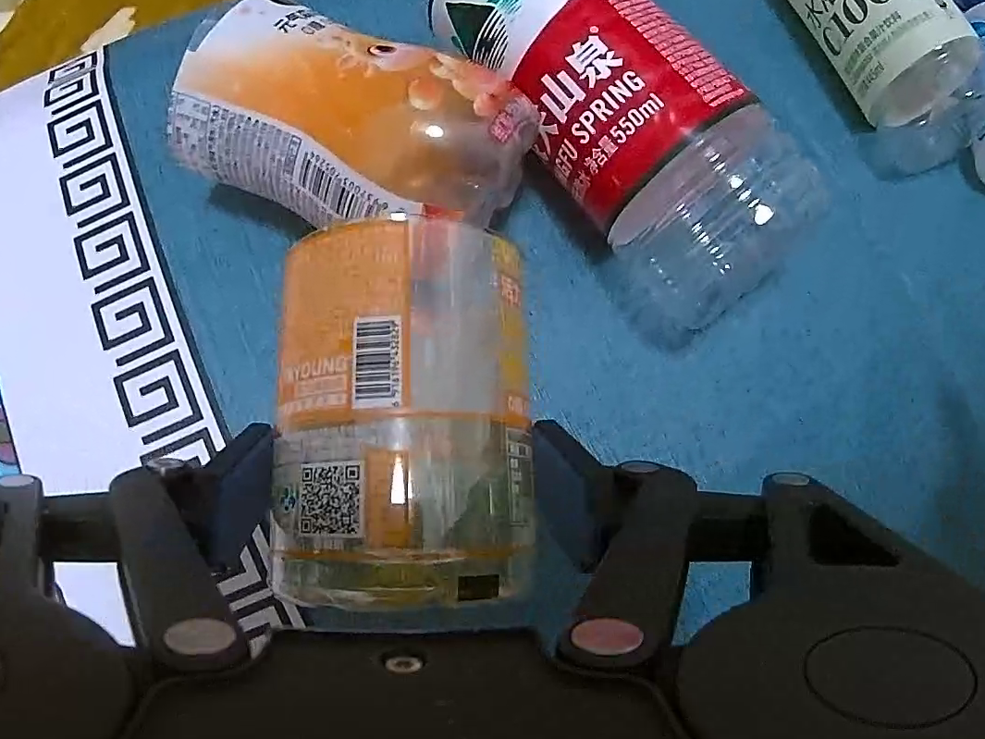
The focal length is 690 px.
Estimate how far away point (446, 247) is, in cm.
13.8
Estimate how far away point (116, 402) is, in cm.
18.5
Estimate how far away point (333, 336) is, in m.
0.133
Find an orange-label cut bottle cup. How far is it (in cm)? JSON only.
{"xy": [405, 498], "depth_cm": 11.9}
